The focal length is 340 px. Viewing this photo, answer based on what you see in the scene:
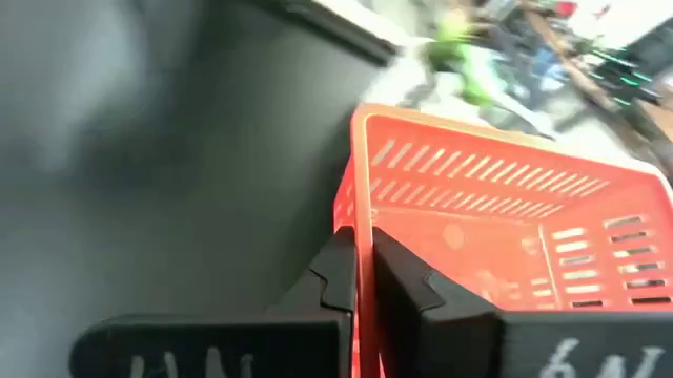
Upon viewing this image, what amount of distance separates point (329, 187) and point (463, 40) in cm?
26.5

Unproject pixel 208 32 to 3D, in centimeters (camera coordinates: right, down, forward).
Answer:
(-14.3, -18.2, 39.4)

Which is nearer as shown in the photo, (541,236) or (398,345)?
(398,345)

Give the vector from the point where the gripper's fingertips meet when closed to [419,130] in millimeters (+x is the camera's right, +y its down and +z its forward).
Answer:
(25, -43, 33)

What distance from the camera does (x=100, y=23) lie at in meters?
0.32

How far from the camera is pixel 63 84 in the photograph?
0.27 metres

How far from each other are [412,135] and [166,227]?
202 millimetres

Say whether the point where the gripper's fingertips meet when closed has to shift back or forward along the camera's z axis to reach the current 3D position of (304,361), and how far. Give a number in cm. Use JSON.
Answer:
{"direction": "back", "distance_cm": 7.3}

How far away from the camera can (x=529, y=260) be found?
0.727ft

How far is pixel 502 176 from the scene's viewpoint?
180 millimetres

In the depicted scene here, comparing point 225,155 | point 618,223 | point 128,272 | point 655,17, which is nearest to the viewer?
point 618,223

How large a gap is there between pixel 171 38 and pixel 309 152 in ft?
0.61

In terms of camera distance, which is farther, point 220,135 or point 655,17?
point 655,17

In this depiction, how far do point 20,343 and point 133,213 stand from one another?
0.10m

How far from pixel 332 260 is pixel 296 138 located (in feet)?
1.05

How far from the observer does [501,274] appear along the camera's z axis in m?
0.21

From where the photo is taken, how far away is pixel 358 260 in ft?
0.30

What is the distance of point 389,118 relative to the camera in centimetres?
13.3

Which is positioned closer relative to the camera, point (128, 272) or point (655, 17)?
point (128, 272)

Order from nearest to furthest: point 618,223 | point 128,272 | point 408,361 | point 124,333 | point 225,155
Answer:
point 124,333, point 408,361, point 618,223, point 128,272, point 225,155

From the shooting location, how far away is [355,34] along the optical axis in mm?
603

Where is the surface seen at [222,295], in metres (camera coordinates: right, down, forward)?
(-0.083, 0.080, 0.258)

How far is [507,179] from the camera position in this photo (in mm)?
182

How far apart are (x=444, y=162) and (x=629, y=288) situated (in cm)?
13.8

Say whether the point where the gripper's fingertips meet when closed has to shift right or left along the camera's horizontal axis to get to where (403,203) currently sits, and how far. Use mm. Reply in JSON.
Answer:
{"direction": "right", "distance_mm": 30}

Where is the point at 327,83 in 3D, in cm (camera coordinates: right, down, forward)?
(-0.7, -14.8, 47.9)

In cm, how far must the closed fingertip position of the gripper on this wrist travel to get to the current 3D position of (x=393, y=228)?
8.7
